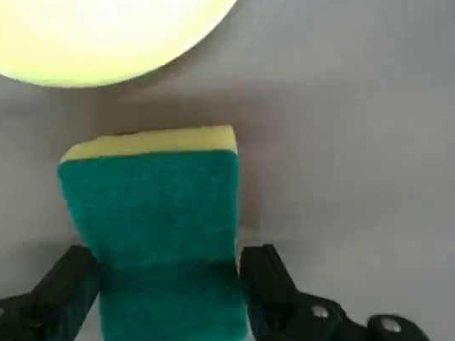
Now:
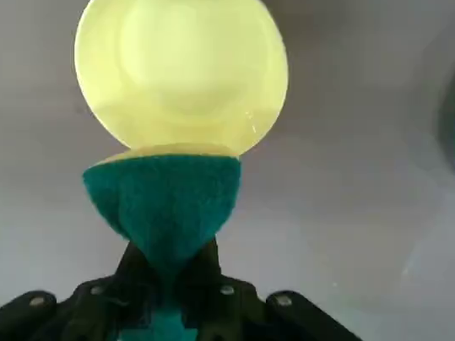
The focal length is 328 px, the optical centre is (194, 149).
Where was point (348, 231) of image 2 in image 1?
[417, 232]
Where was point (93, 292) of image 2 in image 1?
on the gripper
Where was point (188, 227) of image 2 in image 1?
moved
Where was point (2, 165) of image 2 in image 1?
out of view
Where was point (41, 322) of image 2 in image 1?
on the gripper
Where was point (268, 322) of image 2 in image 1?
on the gripper
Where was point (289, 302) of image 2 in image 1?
on the gripper
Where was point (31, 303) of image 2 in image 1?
on the gripper
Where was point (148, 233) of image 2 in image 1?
moved
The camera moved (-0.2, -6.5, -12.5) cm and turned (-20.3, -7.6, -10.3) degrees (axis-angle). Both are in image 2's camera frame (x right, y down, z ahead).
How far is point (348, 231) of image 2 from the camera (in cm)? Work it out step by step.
Same point in image 1: (417, 232)
Lens distortion: small
With the camera's turn undone = (417, 232) rotated by (20.3, 7.6, 10.3) degrees = (464, 161)
Parallax in x = 464 - 348 = 116 px
Pixels from centre = 464 - 194 = 270 px
Depth = (focal length * move right - pixels from centre * move ahead) / parallax = (328 * (-0.2) - 270 * (-12.5)) / 116 = (-65.6 - (-3375)) / 116 = 3309.4 / 116 = 28.5 cm
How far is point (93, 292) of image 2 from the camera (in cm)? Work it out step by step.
Same point in image 1: it moves with the camera, so can't triangulate
Depth by eye ≈ 10.4 cm
